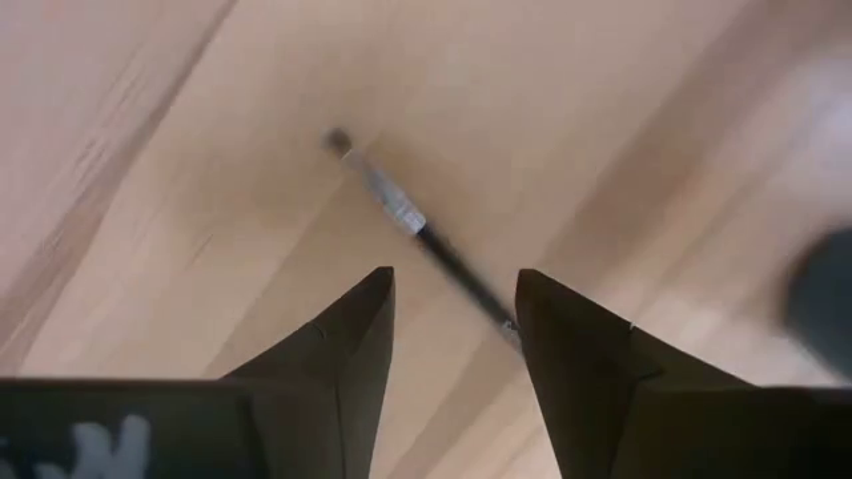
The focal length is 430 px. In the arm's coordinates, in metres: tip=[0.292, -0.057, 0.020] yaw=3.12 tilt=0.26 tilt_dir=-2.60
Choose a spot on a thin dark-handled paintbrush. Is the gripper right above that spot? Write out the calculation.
Thin dark-handled paintbrush: at (416, 226)
Where the gripper would land: (433, 277)
Offset right in the image ~ -0.006 m
Offset up in the image ~ 0.018 m
Image right, in the arm's axes = (cos(yaw), sin(yaw)) = (cos(3.12), sin(3.12)) = (-1.000, 0.022)
Image up, in the arm's axes = (-sin(yaw), cos(yaw)) = (-0.022, -1.000)
Move = offset right * image right + offset up * image up = -0.006 * (-1.000, 0.022) + 0.018 * (-0.022, -1.000) = (0.006, -0.018) m
New position = tip + move = (0.292, -0.057) + (0.006, -0.018) = (0.298, -0.075) m
Distance to move = sqrt(0.006**2 + (-0.018)**2) = 0.019 m
Lined up (within 0.02 m)? 0.019 < 0.02, so yes
